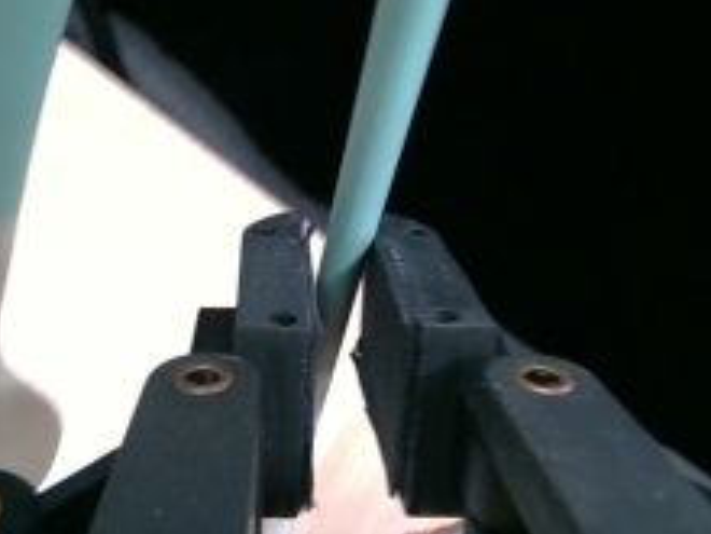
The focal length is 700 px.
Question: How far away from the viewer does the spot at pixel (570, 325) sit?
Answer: 1.323 m

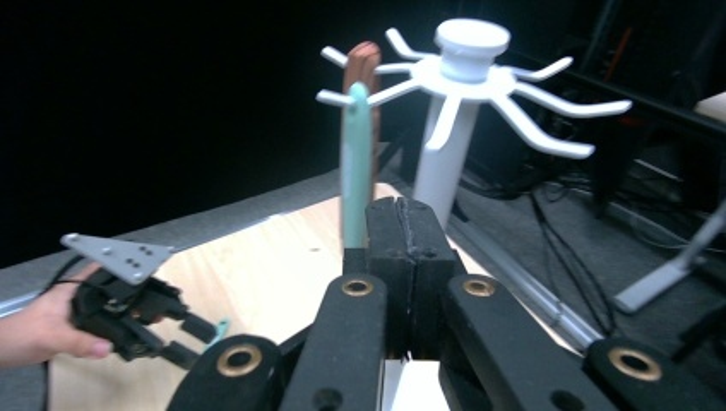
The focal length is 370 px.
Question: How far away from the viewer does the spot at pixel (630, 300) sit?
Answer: 1.297 m

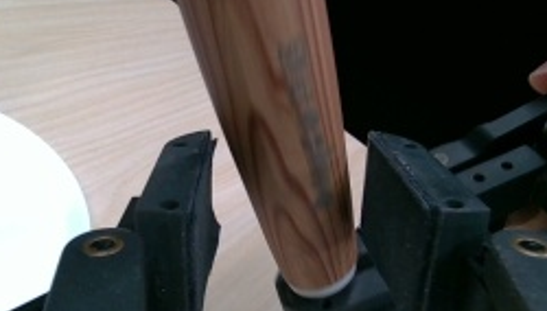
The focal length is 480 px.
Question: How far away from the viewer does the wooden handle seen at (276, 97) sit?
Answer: 0.087 m

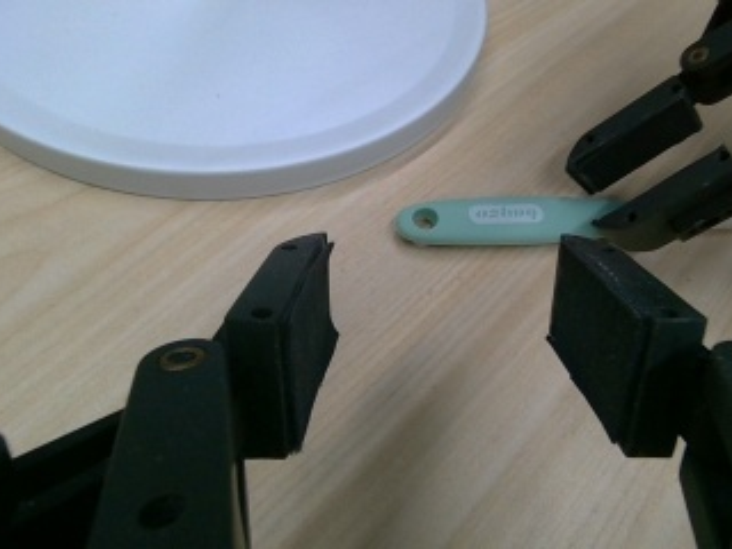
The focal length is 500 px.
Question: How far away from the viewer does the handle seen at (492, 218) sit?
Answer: 0.151 m

